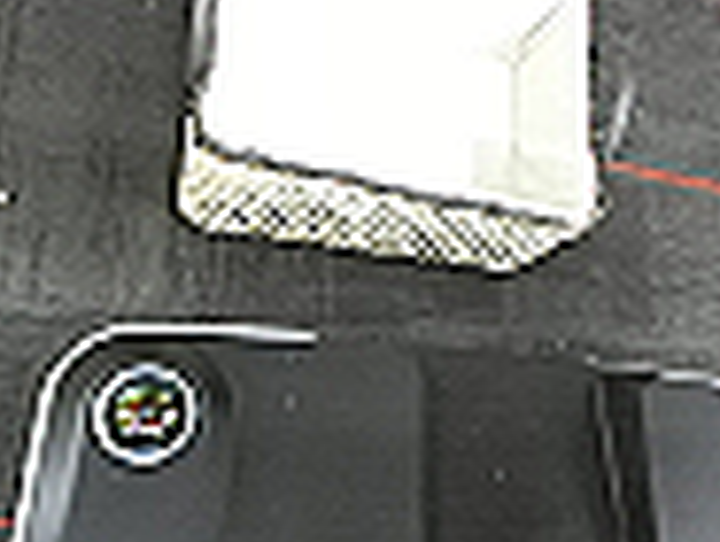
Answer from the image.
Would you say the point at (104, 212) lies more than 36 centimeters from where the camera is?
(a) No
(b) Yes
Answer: (b)
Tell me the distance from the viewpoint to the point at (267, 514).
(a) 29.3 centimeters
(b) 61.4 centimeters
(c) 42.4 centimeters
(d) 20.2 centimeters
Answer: (c)
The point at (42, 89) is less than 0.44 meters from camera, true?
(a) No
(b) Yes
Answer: (a)
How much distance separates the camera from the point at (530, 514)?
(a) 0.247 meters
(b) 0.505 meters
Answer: (b)
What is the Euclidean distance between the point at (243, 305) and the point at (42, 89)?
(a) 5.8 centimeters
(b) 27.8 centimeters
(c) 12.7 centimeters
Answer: (b)
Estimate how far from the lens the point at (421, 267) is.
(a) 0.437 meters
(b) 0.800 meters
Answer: (b)
